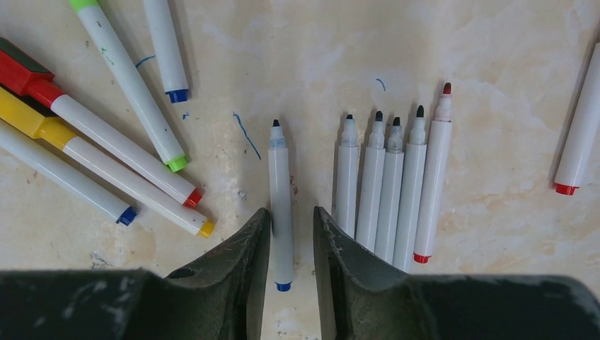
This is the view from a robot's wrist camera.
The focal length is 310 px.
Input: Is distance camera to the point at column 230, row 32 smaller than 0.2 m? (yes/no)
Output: yes
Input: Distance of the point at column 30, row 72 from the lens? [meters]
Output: 0.119 m
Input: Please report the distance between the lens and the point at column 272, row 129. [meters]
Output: 0.139 m
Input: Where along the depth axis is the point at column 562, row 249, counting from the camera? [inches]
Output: 6.5 in
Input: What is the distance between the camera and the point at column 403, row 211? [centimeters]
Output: 14.8 cm
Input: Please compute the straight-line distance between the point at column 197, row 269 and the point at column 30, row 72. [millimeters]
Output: 112 mm
